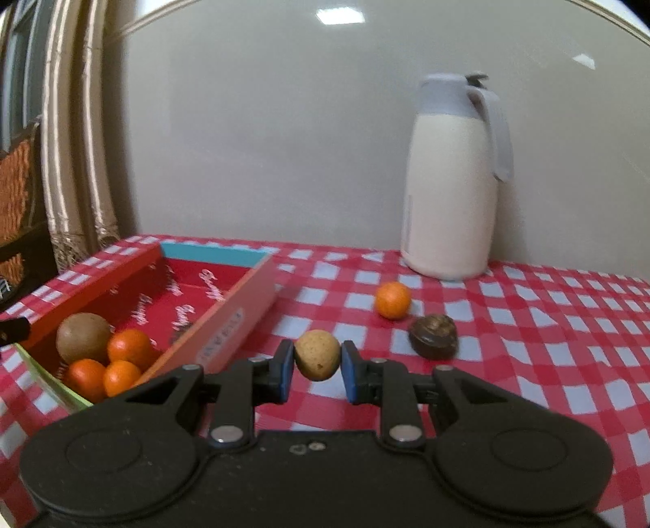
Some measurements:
The camera sees the spot at (222, 490) at a depth of four centimetres.
Straight-line distance, the spot at (135, 137) to the spot at (131, 376): sixty-three centimetres.
The distance of the spot at (368, 520) from the spot at (386, 39) is about fifty-five centimetres.
distance from the spot at (399, 338) to the spot at (423, 179) is roughly twenty centimetres
From where the picture was taken, the spot at (399, 338) is about twenty-seven centimetres away.
From the camera's viewpoint, the farther of the spot at (135, 137) and the spot at (386, 39) is the spot at (135, 137).
The spot at (131, 376) lies at roughly eighteen centimetres from the camera.
